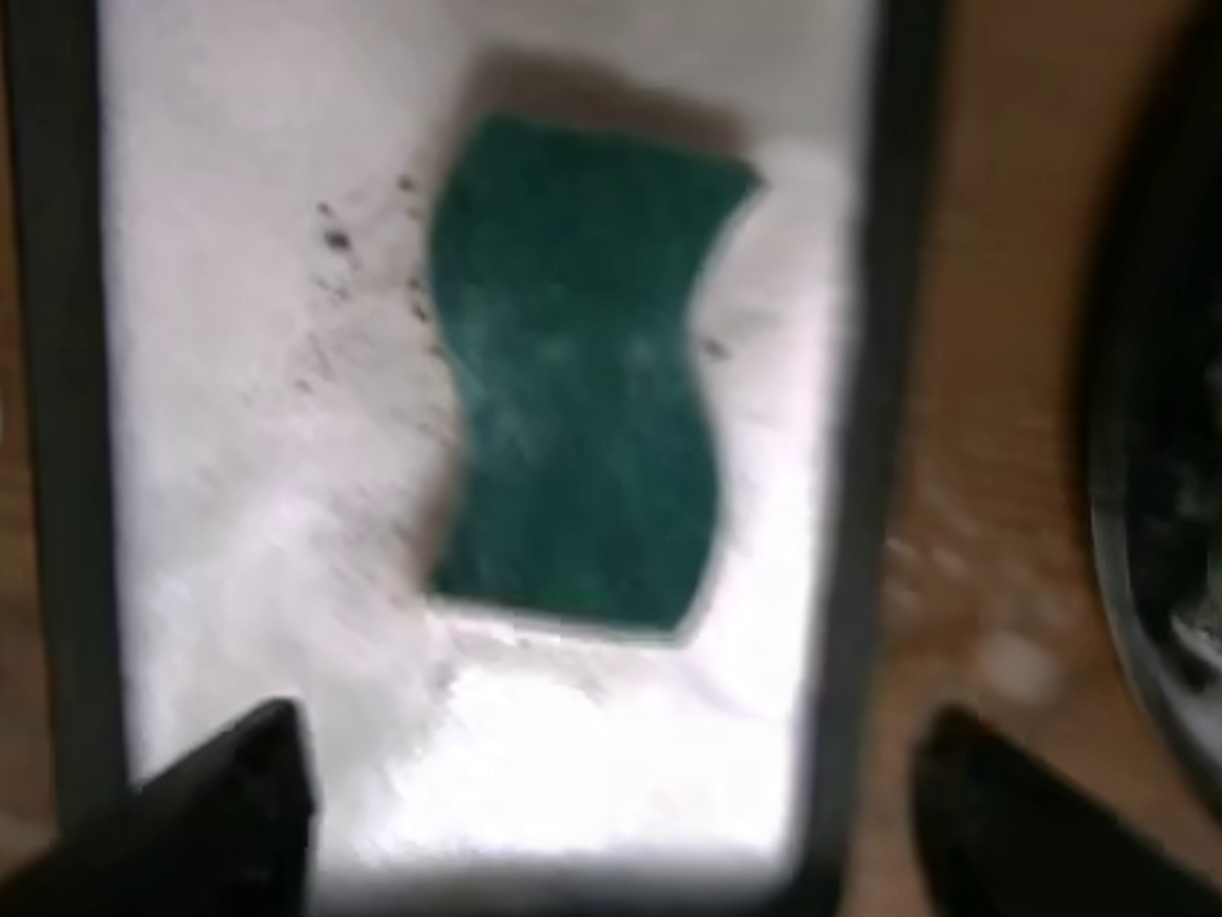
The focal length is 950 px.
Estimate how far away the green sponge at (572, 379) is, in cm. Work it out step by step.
Physical size ≈ 11.1 cm
Opposite edges: (544, 615), (602, 131)
Apparent size = √((602 − 544)² + (615 − 131)²) = 487 px
Distance from the camera = focal length × physical size / apparent size = 950 × 11.1 / 487 = 21.7 cm
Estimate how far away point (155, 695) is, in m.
0.227
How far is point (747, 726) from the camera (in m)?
0.252
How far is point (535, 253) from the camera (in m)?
0.204
